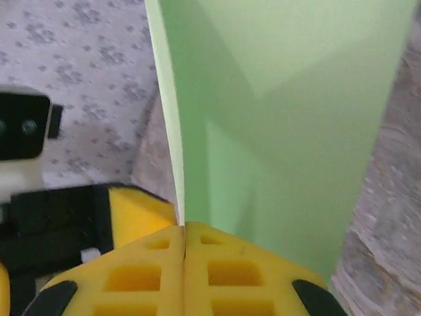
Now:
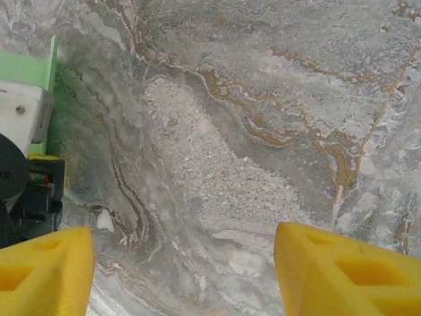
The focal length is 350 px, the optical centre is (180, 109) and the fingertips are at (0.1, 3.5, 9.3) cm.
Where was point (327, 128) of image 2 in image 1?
out of view
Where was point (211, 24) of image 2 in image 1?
out of view
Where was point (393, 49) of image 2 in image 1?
out of view
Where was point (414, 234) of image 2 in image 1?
out of view
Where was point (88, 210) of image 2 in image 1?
[400, 289]
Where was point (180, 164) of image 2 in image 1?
out of view
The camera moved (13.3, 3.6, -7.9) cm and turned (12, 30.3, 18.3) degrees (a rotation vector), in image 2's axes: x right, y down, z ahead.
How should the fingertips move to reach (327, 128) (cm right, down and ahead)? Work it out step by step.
In image 1: out of view, so can't triangulate
Depth by eye: about 19.6 cm
Right of the camera = (x - centre x) * depth / focal length = (327 - 180) * 19.6 / 350 = 8.2 cm
Down from the camera = (y - centre y) * depth / focal length = (128 - 109) * 19.6 / 350 = 1.1 cm
Offset = (right, down, depth) - fingertips = (8.2, 1.1, 19.6) - (0.1, 3.5, 9.3) = (8.1, -2.4, 10.3) cm
Between the fingers? no
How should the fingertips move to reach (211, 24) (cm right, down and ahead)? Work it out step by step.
In image 1: out of view, so can't triangulate
Depth by eye: about 25.3 cm
Right of the camera = (x - centre x) * depth / focal length = (211 - 180) * 25.3 / 350 = 2.2 cm
Down from the camera = (y - centre y) * depth / focal length = (24 - 109) * 25.3 / 350 = -6.1 cm
Offset = (right, down, depth) - fingertips = (2.2, -6.1, 25.3) - (0.1, 3.5, 9.3) = (2.1, -9.6, 16.0) cm
Between the fingers? no
